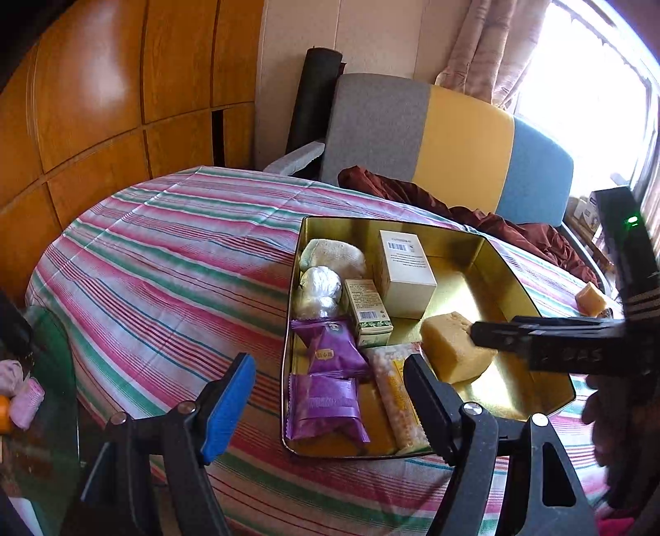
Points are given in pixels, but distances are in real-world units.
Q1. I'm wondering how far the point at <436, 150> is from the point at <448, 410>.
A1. 100.7 centimeters.

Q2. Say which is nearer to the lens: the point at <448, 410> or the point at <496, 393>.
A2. The point at <448, 410>.

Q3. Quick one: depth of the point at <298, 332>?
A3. 21.7 centimeters.

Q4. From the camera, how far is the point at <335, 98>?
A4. 82.1 centimeters.

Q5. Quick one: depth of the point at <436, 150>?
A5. 80.8 centimeters.

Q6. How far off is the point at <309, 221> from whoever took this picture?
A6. 31.5 centimeters.

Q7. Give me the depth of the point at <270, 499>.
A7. 13.1 centimeters.

